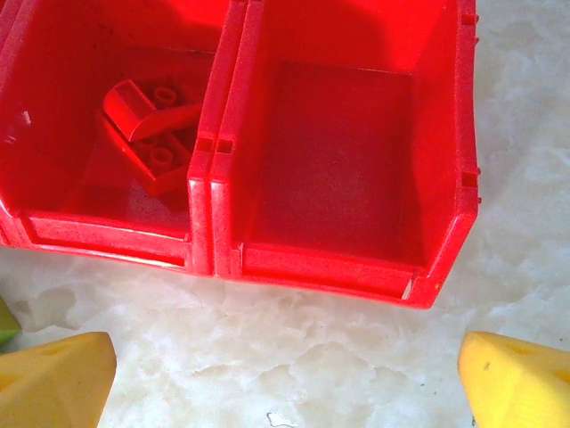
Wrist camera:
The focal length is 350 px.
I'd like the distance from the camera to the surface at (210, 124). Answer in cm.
Around 16.6 centimetres
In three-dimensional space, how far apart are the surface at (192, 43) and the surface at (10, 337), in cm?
Around 23.1 centimetres
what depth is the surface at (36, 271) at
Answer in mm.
Around 229 millimetres
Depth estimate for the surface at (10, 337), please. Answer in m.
Around 0.215 metres
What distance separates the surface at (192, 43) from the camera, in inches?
Around 10.1 inches
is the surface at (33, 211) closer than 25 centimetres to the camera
Yes
